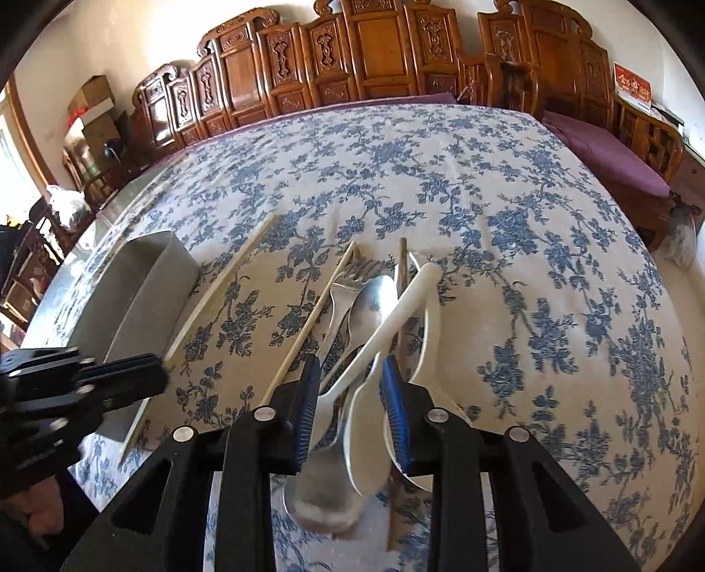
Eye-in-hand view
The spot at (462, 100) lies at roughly 30 inches from the camera.
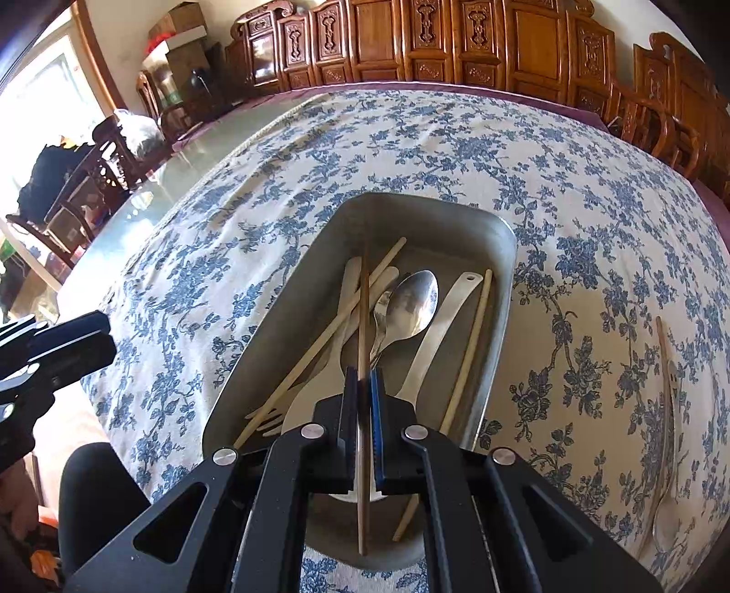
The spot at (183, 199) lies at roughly 15 inches from the camera.
